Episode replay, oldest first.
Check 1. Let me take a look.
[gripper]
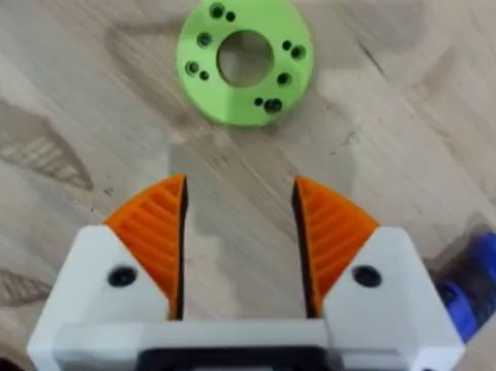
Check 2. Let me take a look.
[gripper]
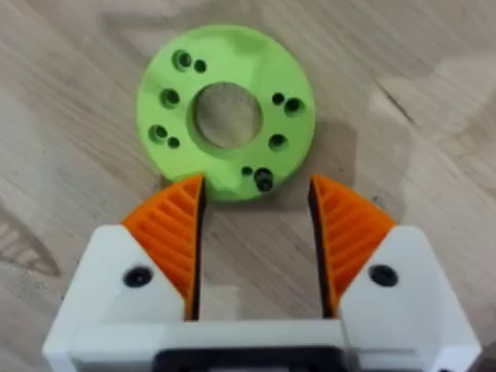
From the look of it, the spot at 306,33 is 18.8 centimeters from the camera.
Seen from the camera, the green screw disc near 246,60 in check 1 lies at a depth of 25.9 centimeters.
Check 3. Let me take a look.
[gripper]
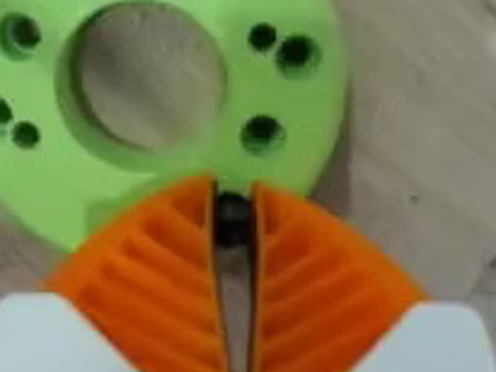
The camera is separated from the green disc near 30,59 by 19.0 centimeters.
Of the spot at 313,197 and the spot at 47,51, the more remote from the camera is the spot at 313,197.
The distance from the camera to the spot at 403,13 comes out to 20.7 centimeters.
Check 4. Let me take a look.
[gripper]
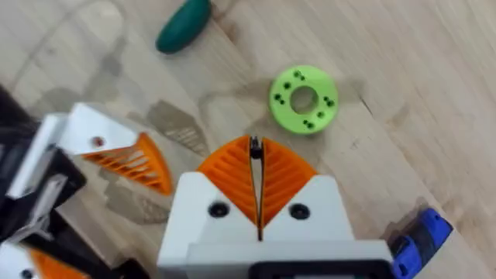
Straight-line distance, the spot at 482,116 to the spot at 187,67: 40.6 centimeters.
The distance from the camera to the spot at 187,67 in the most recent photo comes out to 38.2 centimeters.
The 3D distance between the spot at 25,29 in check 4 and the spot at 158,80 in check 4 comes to 19.0 centimeters.
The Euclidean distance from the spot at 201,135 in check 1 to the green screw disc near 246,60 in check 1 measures 6.3 centimeters.
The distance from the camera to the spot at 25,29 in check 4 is 37.9 centimeters.
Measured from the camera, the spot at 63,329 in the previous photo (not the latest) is 15.7 centimeters away.
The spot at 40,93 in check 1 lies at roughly 26.2 centimeters from the camera.
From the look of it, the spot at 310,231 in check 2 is 22.6 centimeters from the camera.
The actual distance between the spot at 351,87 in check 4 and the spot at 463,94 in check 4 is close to 15.0 centimeters.
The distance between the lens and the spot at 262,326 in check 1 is 11.0 centimeters.
